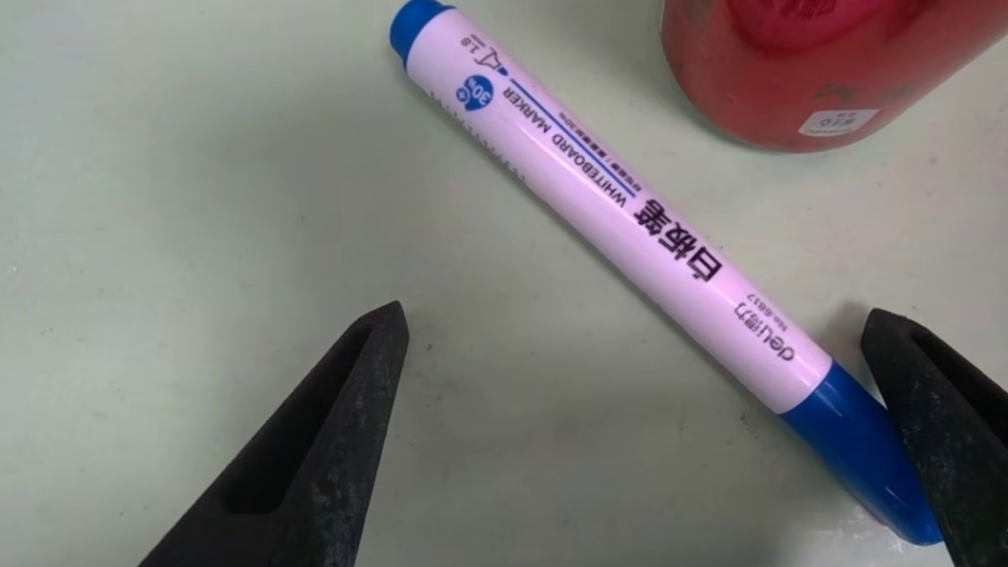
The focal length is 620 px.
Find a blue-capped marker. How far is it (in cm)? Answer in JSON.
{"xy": [623, 229], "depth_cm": 11.6}
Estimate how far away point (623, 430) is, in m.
0.130
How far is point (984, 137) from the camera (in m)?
0.127
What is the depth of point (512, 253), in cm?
13.0
